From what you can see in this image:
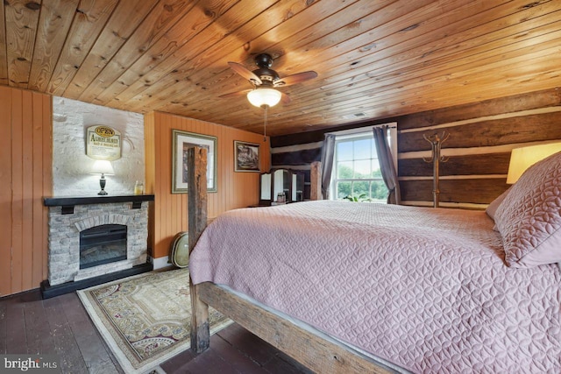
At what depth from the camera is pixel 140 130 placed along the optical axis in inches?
142

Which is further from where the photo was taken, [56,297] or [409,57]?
[56,297]

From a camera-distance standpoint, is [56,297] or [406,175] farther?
[406,175]

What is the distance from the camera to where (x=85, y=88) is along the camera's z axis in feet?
8.61

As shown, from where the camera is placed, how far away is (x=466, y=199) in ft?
10.1

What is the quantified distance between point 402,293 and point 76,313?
2925 millimetres

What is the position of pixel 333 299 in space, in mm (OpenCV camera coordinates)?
(230, 487, 1021)

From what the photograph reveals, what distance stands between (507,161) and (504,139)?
26 cm

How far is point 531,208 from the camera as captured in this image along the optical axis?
2.44ft

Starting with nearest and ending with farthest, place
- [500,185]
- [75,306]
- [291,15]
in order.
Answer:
[291,15]
[75,306]
[500,185]

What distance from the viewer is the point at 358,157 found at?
414 centimetres

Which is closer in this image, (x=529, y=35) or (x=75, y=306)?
(x=529, y=35)

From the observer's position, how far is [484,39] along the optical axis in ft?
5.49

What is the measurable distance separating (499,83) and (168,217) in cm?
445

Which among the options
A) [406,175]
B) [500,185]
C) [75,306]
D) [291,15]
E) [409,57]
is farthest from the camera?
[406,175]

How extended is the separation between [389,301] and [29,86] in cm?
388

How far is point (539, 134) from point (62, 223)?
18.2 ft

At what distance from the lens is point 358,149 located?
13.6ft

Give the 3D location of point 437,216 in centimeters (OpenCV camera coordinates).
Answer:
(102, 19, 153)

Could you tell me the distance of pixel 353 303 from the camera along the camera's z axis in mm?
968

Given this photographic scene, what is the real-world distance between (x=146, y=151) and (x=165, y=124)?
512 millimetres

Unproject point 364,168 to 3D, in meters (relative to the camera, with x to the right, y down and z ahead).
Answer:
(1.44, -0.32, 4.05)

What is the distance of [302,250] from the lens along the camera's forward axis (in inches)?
45.3
